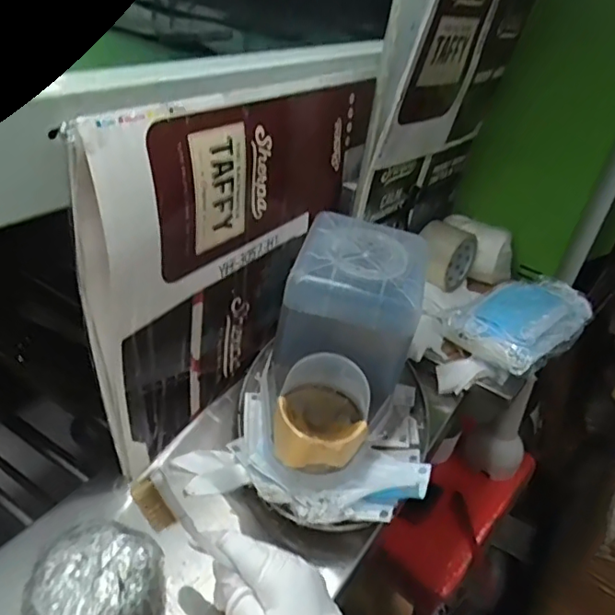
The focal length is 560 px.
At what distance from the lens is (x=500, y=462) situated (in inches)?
34.94

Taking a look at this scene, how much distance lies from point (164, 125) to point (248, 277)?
0.20 meters

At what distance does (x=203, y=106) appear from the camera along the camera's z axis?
46.4cm

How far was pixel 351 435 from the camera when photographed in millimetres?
525

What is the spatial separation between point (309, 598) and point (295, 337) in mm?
244

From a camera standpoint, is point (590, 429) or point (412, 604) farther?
point (590, 429)

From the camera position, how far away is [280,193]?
2.095ft

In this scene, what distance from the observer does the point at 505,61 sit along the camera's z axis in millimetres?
829

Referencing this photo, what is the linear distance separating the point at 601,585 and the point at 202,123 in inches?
37.63

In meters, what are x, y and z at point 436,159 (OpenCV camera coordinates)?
(0.192, -0.219, 0.832)

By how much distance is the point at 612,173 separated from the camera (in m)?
1.00

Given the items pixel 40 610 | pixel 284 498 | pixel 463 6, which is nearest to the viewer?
pixel 40 610

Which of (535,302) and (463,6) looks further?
(535,302)

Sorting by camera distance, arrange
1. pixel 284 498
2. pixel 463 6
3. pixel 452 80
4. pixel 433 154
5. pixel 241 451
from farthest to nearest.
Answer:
pixel 433 154, pixel 452 80, pixel 463 6, pixel 241 451, pixel 284 498

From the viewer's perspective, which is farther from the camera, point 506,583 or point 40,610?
point 506,583

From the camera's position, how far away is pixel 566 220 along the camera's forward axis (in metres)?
1.23

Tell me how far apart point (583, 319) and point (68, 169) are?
670 millimetres

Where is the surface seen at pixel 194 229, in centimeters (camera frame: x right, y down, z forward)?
(-9.9, -6.8, 49.0)

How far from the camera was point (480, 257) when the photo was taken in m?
0.89

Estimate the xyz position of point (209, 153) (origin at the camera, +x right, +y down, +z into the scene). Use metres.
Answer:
(-0.084, -0.133, 0.481)

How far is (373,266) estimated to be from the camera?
562 mm

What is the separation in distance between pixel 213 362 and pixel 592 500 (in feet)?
3.35

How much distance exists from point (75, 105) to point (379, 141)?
0.37 meters
